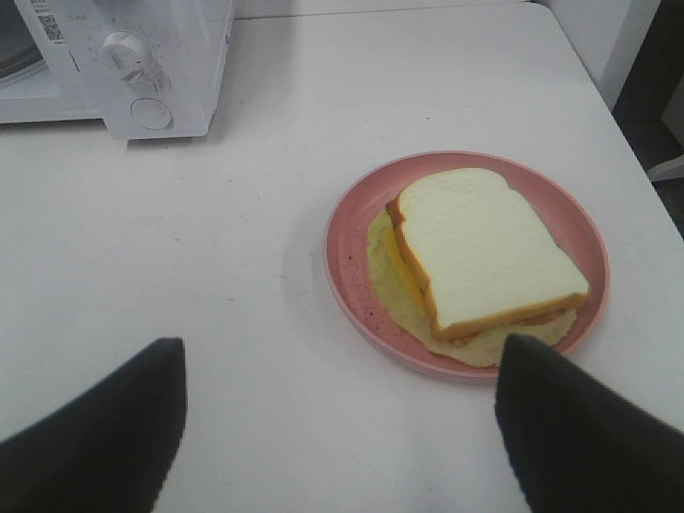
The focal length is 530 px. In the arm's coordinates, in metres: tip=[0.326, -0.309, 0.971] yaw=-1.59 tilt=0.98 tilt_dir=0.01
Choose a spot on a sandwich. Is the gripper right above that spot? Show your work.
Sandwich: pixel (481, 251)
Where the gripper would land: below the image
Offset right in the image ~ 0.094 m
Offset up in the image ~ 0.162 m
Image right, in the arm's axes = (cos(yaw), sin(yaw)) = (cos(-1.59), sin(-1.59)) = (-0.019, -1.000)
Image up, in the arm's axes = (-sin(yaw), cos(yaw)) = (1.000, -0.019)
Move = offset right * image right + offset up * image up = 0.094 * (-0.019, -1.000) + 0.162 * (1.000, -0.019) = (0.160, -0.097) m
Goal = tip + move = (0.326, -0.309) + (0.160, -0.097) = (0.486, -0.406) m
Length of the move = sqrt(0.160**2 + (-0.097)**2) = 0.187 m
Lined up (within 0.02 m)? 0.187 >= 0.02, so no
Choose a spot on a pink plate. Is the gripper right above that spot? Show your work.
Pink plate: pixel (353, 268)
Where the gripper would land: below the image
Offset right in the image ~ 0.005 m
Offset up in the image ~ 0.180 m
Image right, in the arm's axes = (cos(yaw), sin(yaw)) = (cos(-1.59), sin(-1.59)) = (-0.019, -1.000)
Image up, in the arm's axes = (-sin(yaw), cos(yaw)) = (1.000, -0.019)
Move = offset right * image right + offset up * image up = 0.005 * (-0.019, -1.000) + 0.180 * (1.000, -0.019) = (0.180, -0.008) m
Goal = tip + move = (0.326, -0.309) + (0.180, -0.008) = (0.506, -0.317) m
Length of the move = sqrt(0.180**2 + (-0.008)**2) = 0.180 m
Lined up (within 0.02 m)? 0.180 >= 0.02, so no
